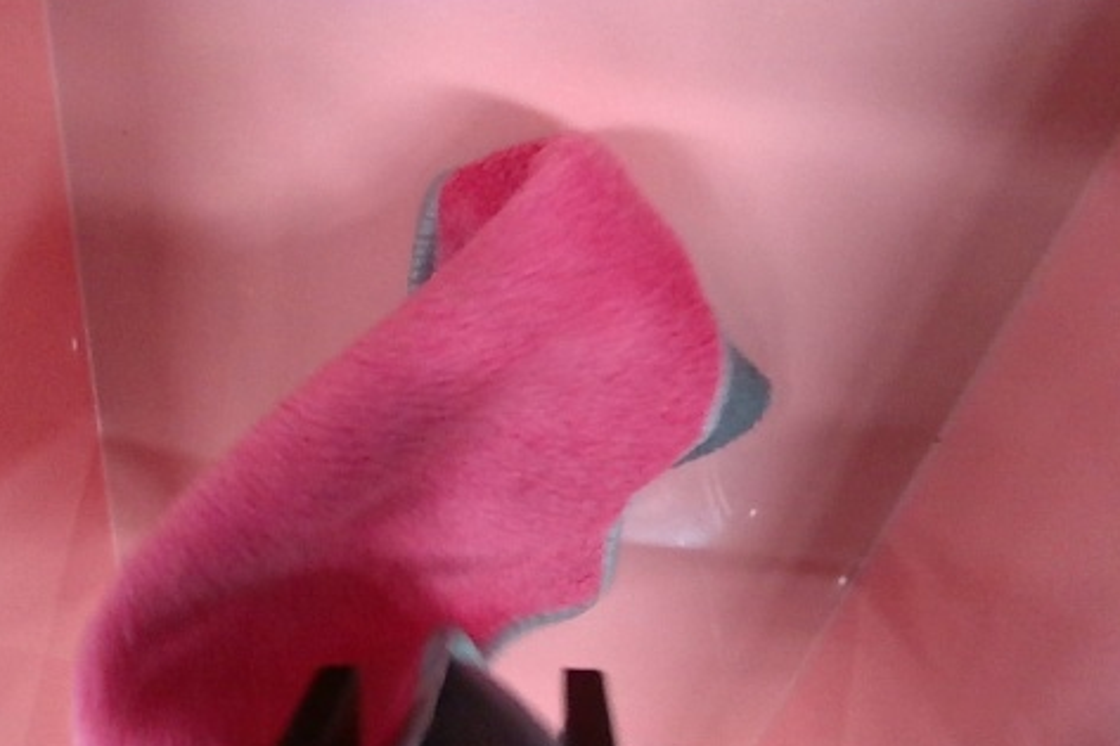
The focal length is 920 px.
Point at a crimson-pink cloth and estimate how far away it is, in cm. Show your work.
Position in the image: (439, 486)
Edges: (276, 410), (529, 621)
Span in pixels = √((529 - 276)² + (621 - 410)²) = 329 px
Actual span ≈ 6.4 cm
Depth = focal length × actual span / span in pixels = 920 × 6.4 / 329 = 17.9 cm
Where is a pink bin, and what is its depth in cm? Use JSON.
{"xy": [124, 88], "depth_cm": 18.9}
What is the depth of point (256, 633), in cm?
15.8
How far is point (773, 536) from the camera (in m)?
0.26
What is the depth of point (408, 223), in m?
0.21
